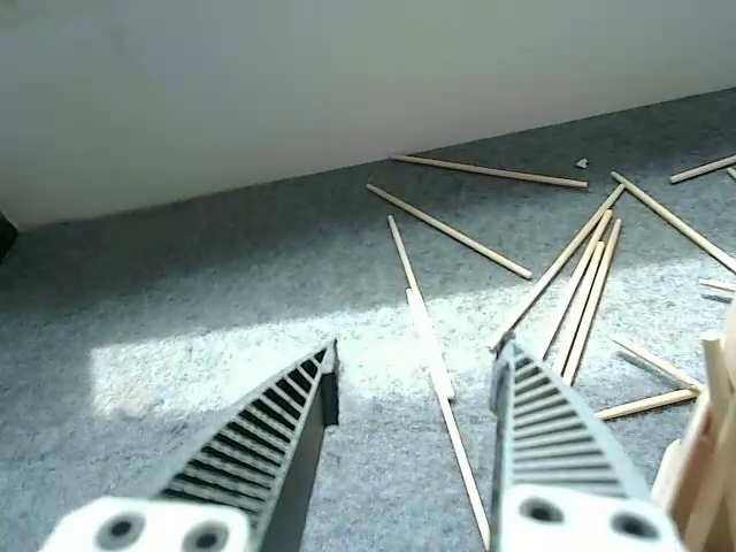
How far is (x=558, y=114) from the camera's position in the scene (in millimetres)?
510

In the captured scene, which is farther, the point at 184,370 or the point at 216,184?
the point at 216,184

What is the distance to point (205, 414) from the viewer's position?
0.370 m

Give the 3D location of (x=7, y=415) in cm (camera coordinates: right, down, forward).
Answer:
(-28.7, 11.2, 41.3)

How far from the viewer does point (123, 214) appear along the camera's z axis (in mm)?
545

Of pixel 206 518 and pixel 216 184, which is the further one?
pixel 216 184

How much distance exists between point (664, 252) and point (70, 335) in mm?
477

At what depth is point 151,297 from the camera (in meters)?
0.458

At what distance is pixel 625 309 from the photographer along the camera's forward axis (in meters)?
0.344

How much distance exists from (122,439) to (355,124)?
0.342m

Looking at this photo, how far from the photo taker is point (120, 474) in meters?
0.358

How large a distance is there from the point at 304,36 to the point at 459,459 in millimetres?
358

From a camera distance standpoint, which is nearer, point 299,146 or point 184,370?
point 184,370

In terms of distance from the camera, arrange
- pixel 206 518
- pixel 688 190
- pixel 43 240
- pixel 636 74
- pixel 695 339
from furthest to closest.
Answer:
1. pixel 43 240
2. pixel 636 74
3. pixel 688 190
4. pixel 695 339
5. pixel 206 518

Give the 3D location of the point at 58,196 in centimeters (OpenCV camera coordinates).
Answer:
(-33.8, -8.6, 56.8)

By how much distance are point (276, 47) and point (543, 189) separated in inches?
10.15

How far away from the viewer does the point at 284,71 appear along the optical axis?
46.9 cm

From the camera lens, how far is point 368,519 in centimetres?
30.1

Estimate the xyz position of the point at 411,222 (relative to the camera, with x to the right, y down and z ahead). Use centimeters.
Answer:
(3.6, -4.5, 43.9)

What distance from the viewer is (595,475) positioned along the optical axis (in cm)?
8.4

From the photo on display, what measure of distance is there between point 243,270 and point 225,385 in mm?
110

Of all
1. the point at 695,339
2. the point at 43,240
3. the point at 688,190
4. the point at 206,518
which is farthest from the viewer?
the point at 43,240

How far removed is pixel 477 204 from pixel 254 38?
0.236 metres
